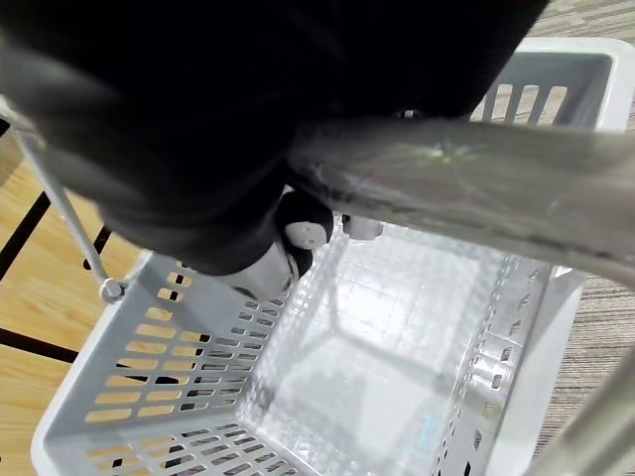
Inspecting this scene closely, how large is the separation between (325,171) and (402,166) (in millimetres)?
19

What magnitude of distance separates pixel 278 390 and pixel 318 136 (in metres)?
0.339

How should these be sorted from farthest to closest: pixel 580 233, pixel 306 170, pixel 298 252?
pixel 298 252
pixel 306 170
pixel 580 233

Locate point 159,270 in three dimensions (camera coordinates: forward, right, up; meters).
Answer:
(0.244, -0.123, -0.018)

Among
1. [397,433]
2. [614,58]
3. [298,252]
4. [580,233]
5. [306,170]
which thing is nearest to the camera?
[580,233]

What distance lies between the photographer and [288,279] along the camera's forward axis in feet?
0.359

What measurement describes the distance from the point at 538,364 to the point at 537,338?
0.036 ft

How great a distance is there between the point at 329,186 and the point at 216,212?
3.0cm

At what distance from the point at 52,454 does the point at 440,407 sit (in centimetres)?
31.7

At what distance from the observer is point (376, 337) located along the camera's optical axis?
334mm

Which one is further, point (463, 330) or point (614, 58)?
point (463, 330)

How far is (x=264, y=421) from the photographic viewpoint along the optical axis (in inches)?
13.64

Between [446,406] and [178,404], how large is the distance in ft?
0.845

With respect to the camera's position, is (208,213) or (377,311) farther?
(377,311)

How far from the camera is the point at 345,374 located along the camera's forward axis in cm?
33.0

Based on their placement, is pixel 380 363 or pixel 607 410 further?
pixel 380 363

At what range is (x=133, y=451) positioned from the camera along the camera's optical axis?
0.235 metres

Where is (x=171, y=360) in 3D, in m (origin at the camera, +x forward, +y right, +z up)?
(0.277, -0.129, -0.104)

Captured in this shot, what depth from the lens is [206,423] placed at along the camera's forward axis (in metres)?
0.312

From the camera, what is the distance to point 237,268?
0.087m

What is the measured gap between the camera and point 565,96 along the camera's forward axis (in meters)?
0.196

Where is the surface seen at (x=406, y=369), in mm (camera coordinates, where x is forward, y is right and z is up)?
(312, 100, -126)

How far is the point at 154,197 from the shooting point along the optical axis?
59 mm
